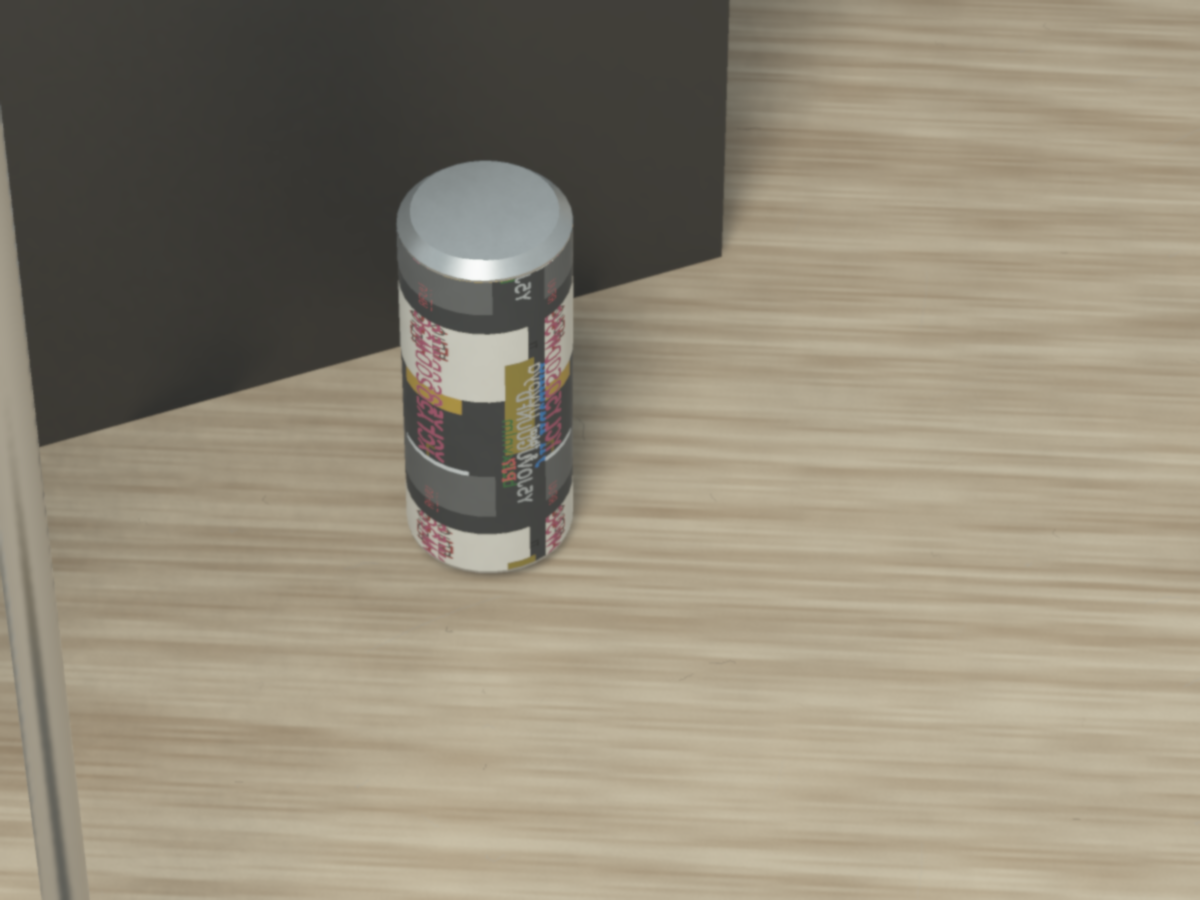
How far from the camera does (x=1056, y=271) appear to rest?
1.592 metres

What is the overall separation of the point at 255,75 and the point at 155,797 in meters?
0.226

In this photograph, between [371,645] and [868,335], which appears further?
[868,335]

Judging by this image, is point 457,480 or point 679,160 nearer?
point 457,480

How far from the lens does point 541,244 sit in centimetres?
140.2

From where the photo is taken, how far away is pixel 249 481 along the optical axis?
151.9 cm

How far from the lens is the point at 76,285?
148.8 centimetres

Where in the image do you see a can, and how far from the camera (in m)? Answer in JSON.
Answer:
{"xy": [487, 365], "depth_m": 1.421}

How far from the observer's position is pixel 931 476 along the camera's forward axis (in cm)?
152.2

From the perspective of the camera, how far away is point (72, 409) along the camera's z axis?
5.001ft

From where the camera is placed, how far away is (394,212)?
152.2cm

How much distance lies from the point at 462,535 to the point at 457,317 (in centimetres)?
9.4

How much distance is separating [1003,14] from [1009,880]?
1.330 feet

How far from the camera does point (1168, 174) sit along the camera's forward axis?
1627 mm

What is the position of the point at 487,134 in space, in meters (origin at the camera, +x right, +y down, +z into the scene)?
(-0.036, -0.102, 1.515)

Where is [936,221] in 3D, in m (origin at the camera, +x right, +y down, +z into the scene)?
(0.115, -0.078, 1.610)

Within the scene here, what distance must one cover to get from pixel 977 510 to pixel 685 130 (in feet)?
0.526
